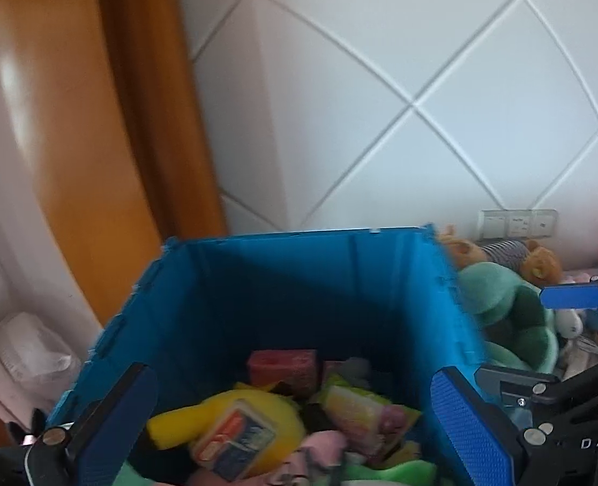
Length of the straight line joining the spot at pixel (380, 424) and the spot at pixel (43, 307)? Measure in centimeters.
=> 123.4 centimeters
How long would a straight line from the spot at pixel (333, 384) to the spot at pixel (260, 92) be? Measure in centimeters.
=> 55.9 centimeters
What distance is the spot at pixel (242, 185) from the camera at? Measure in centimeters.
=> 72.9 centimeters
